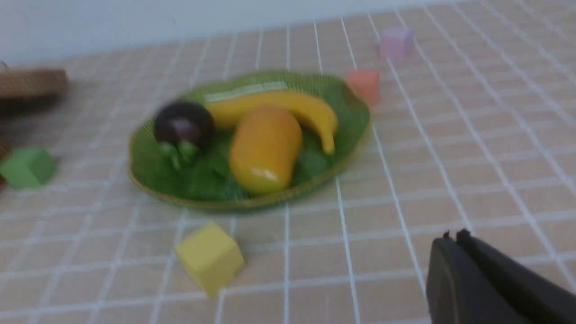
| the yellow cube grip opening | 1.5 in |
| lens-to-banana distance | 16.8 in |
| the yellow cube distance to camera | 11.7 in |
